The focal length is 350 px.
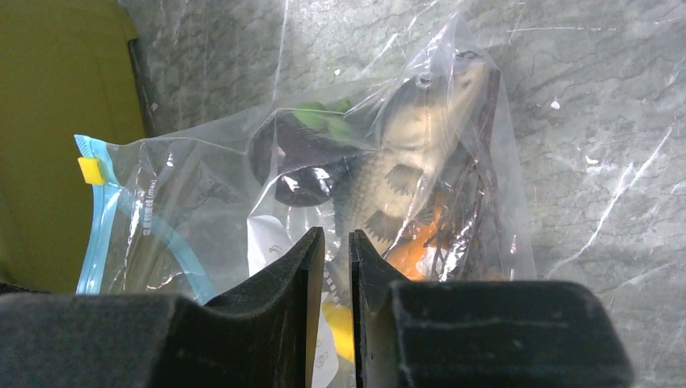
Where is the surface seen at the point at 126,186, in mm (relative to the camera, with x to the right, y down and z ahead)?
(-120, -3, 187)

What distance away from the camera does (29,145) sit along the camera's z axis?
0.792 ft

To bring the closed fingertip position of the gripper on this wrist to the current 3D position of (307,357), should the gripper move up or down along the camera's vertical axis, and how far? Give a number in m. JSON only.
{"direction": "down", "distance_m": 0.027}

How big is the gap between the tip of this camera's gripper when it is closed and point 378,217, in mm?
62

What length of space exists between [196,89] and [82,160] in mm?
149

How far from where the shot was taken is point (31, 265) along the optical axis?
242mm

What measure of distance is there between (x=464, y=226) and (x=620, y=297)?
0.10 m

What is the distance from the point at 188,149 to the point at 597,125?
224mm

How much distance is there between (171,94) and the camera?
1.048 ft

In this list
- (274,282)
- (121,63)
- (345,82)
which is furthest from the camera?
(121,63)

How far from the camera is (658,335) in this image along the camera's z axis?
196 millimetres

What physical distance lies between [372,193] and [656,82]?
0.491 ft

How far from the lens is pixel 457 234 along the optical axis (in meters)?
0.20

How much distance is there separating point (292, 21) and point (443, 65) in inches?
4.69

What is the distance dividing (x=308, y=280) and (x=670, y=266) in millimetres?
202

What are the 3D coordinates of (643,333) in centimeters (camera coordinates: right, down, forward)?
(16.9, 8.1, 19.9)

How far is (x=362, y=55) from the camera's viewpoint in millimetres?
229

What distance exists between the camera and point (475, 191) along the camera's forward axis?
0.665ft

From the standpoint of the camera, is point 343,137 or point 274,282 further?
point 343,137

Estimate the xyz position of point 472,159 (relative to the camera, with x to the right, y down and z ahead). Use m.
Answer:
(0.070, -0.019, 0.200)

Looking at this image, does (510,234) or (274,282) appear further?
(510,234)

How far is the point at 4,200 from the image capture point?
0.750 feet

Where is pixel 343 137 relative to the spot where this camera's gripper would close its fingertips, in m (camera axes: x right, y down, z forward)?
(0.002, -0.051, 0.059)

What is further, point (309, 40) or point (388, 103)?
point (309, 40)

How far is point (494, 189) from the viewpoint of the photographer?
0.686ft

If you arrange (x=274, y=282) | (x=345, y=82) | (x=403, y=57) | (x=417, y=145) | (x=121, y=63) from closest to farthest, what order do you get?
(x=274, y=282) < (x=417, y=145) < (x=403, y=57) < (x=345, y=82) < (x=121, y=63)

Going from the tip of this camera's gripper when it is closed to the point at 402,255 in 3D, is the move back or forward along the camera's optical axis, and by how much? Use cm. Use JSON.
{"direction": "forward", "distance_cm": 5.7}
